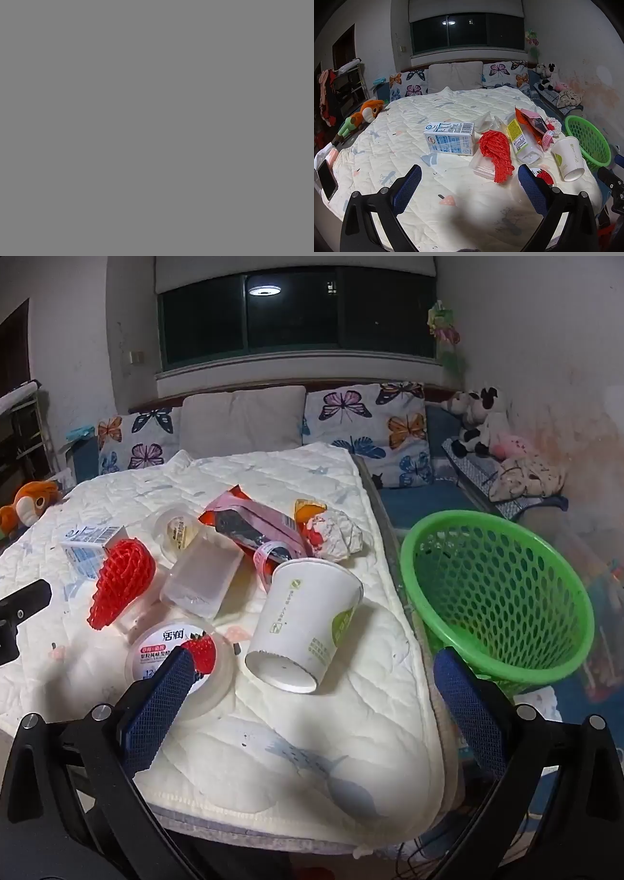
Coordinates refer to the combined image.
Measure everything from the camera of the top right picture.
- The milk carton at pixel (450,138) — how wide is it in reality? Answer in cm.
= 6.9
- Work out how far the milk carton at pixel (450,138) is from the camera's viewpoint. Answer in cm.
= 24.0
